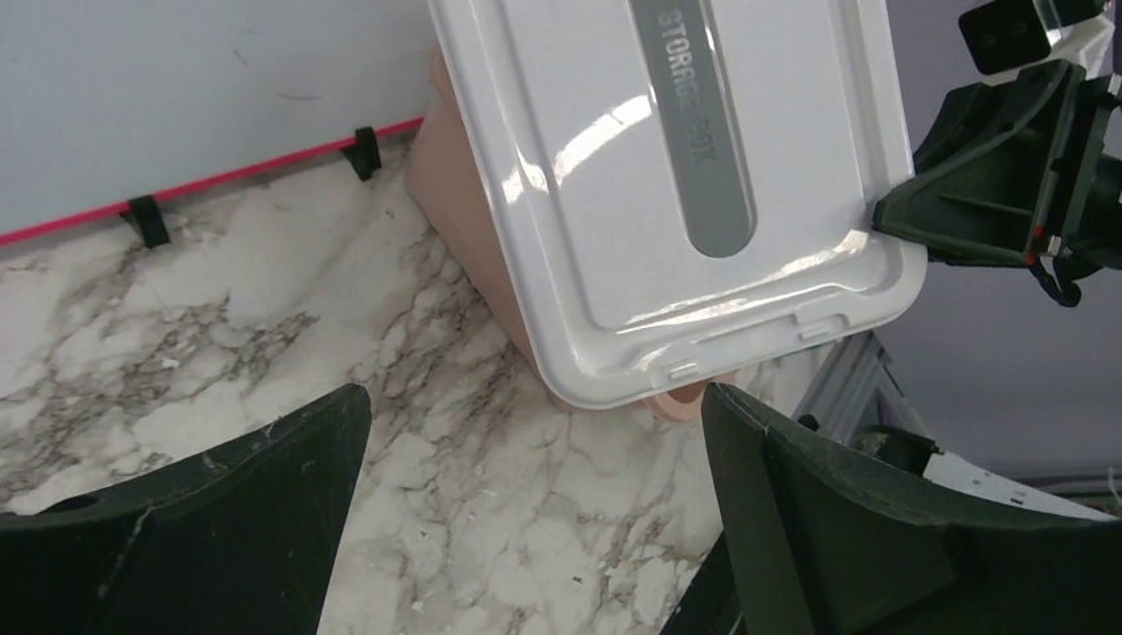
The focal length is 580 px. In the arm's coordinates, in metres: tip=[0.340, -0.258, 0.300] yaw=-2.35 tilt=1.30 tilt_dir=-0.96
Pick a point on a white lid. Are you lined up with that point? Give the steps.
White lid: at (633, 184)
Spot straight below the gripper: (310, 488)
Gap right in the picture ≈ 0.081 m
Gap up in the picture ≈ 0.126 m
Picture right, in the arm's axes = (cos(yaw), sin(yaw)) = (cos(-2.35), sin(-2.35)) = (-0.703, -0.711)
Picture up, in the arm's axes = (-sin(yaw), cos(yaw)) = (0.711, -0.703)
Move = gap right * picture right + gap up * picture up = 0.081 * (-0.703, -0.711) + 0.126 * (0.711, -0.703) = (0.033, -0.146) m
New position = tip + move = (0.340, -0.258) + (0.033, -0.146) = (0.373, -0.404) m
Distance to move = sqrt(0.033^2 + (-0.146)^2) = 0.150 m
Lined up (within 0.02 m)? 0.150 >= 0.02, so no
